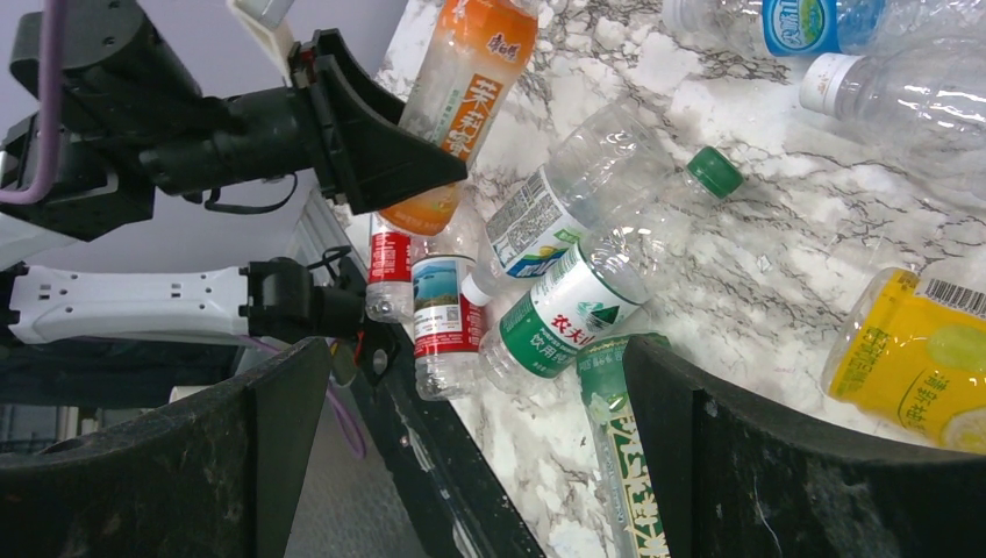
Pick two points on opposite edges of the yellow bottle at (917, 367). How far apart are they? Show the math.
Physical span ≈ 6.3 cm
Edges: (900, 425), (944, 281)
Apparent span = sqrt((944 - 900)^2 + (425 - 281)^2) = 151 px
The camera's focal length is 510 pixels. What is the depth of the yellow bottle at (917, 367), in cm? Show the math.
Depth = focal length * physical span / apparent span = 510 * 6.3 / 151 = 21.3 cm
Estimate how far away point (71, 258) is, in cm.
70.7
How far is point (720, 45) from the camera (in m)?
0.355
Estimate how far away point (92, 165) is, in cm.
30.7
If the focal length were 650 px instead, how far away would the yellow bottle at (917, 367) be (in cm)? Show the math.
Depth = focal length * physical span / apparent span = 650 * 6.3 / 151 = 27.1 cm
